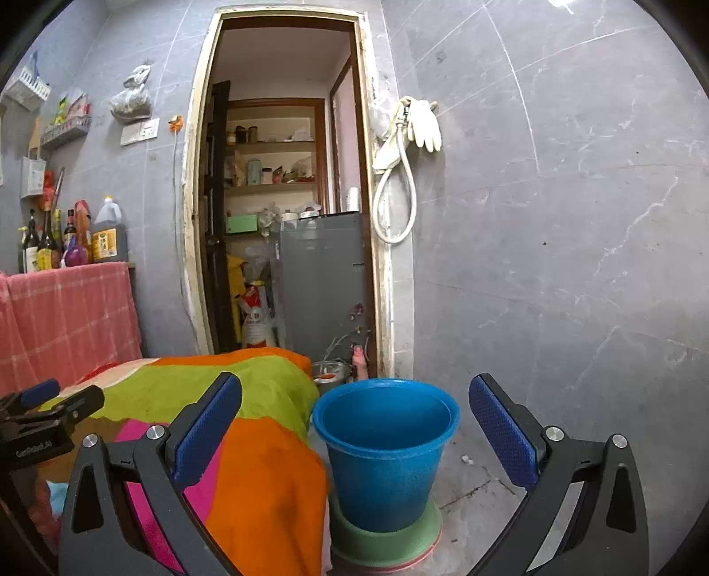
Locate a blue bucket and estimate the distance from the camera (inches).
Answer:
column 384, row 451, 13.3 inches
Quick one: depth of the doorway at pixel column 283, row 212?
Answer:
82.0 inches
